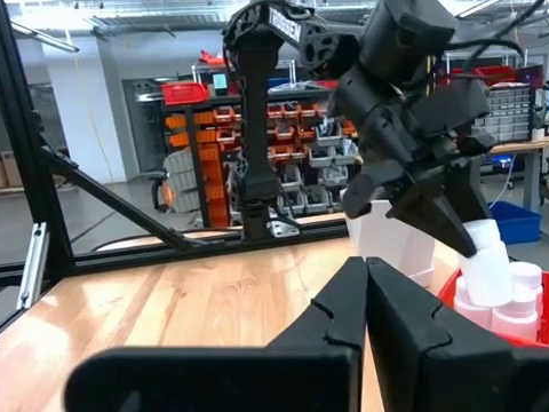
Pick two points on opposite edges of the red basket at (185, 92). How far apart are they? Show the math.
Physical size ~ 30.4 cm
Edges: (164, 94), (209, 91)
Size in pixels = sqrt((209 - 164)**2 + (94 - 91)**2) = 45 px
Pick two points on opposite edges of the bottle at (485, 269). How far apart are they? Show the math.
Physical size ~ 8.2 cm
Edges: (473, 220), (495, 306)
Size in pixels = sqrt((495 - 473)**2 + (306 - 220)**2) = 89 px
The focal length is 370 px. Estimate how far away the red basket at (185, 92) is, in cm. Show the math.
Distance from the camera = focal length * physical size / size in pixels = 370 * 30.4 / 45 = 250.0 cm
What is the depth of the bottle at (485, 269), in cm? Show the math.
Distance from the camera = focal length * physical size / size in pixels = 370 * 8.2 / 89 = 34.1 cm
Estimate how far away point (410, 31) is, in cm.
30.1
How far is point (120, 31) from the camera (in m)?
4.790
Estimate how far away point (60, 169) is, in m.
0.635
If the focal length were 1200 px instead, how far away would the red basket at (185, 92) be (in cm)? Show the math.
Distance from the camera = focal length * physical size / size in pixels = 1200 * 30.4 / 45 = 810.7 cm
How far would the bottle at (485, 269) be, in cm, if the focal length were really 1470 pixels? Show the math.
Distance from the camera = focal length * physical size / size in pixels = 1470 * 8.2 / 89 = 135.4 cm
